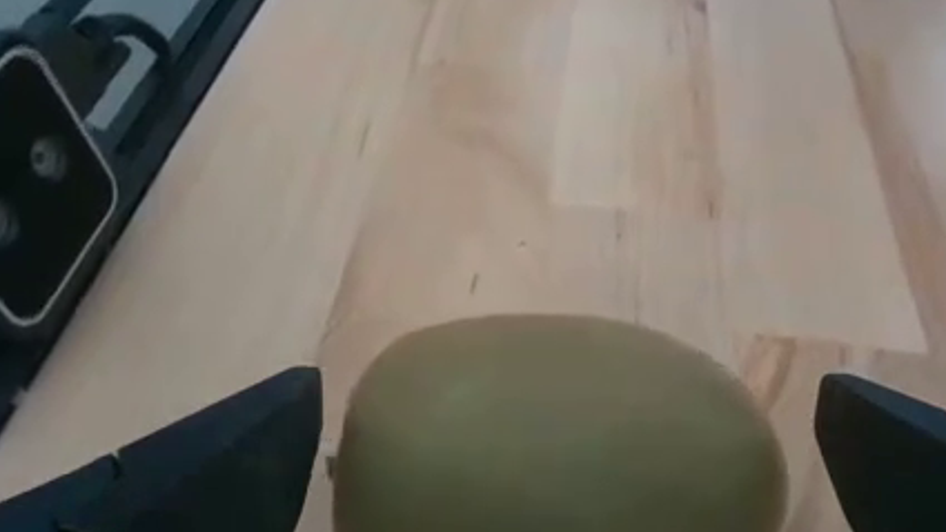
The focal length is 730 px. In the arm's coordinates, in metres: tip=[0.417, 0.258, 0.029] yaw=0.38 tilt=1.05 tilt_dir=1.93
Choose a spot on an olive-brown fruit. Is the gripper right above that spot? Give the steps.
Olive-brown fruit: at (559, 470)
Where the gripper would land: (582, 399)
Gap right in the image ≈ -0.005 m
Gap up in the image ≈ -0.014 m
Image right, in the arm's axes = (cos(yaw), sin(yaw)) = (cos(0.38), sin(0.38)) = (0.929, 0.371)
Image up, in the arm's axes = (-sin(yaw), cos(yaw)) = (-0.371, 0.929)
Move = gap right × image right + gap up × image up = -0.005 × (0.929, 0.371) + (-0.014) × (-0.371, 0.929) = (0.001, -0.015) m
New position = tip + move = (0.417, 0.258) + (0.001, -0.015) = (0.418, 0.243) m
Length of the move = √(0.001² + (-0.015)²) = 0.015 m
Lined up (within 0.02 m)? 0.015 < 0.02, so yes
